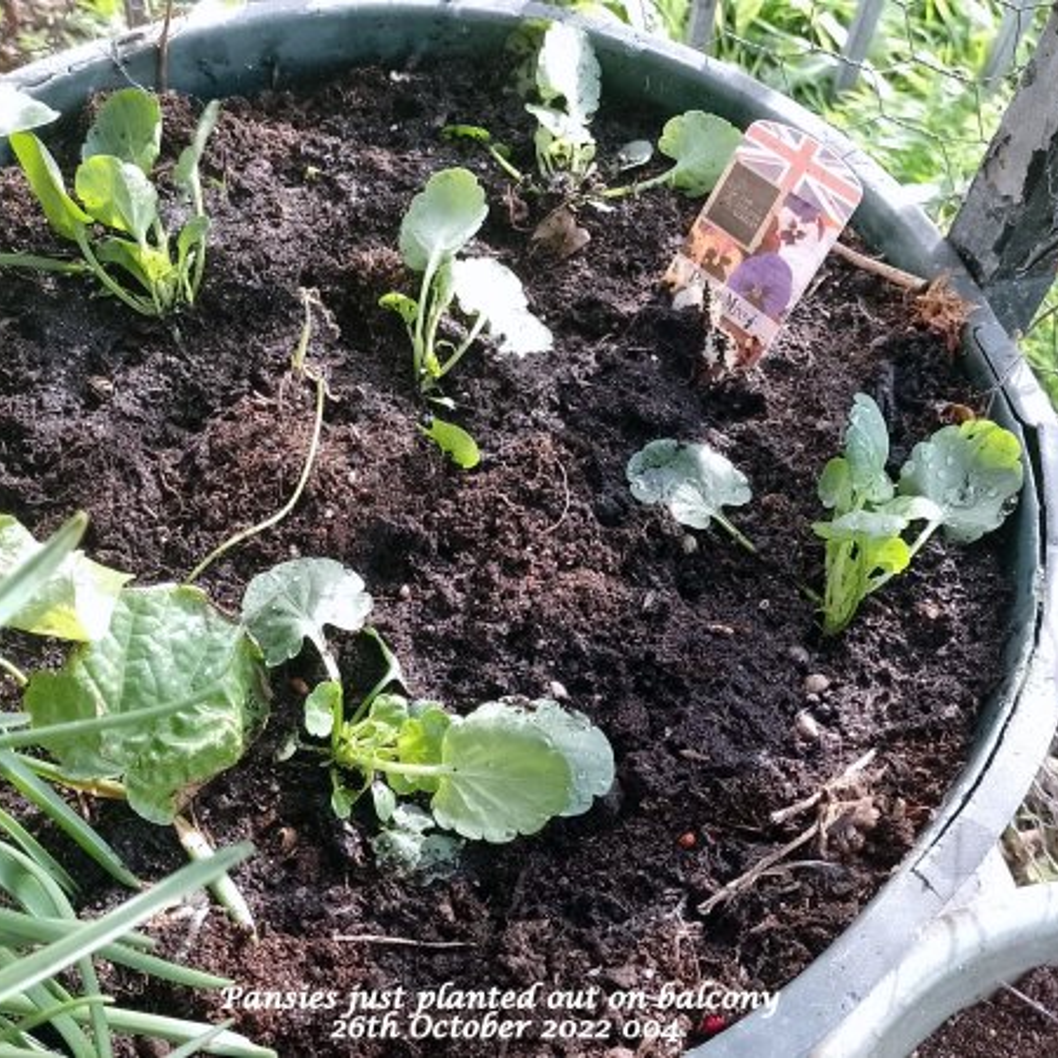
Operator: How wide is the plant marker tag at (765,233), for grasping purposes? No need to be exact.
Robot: Just about 5 cm.
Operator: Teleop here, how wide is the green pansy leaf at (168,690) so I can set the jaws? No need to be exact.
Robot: Somewhere near 8 cm.
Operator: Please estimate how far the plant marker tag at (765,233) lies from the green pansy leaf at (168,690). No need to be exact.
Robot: It's about 28 cm.
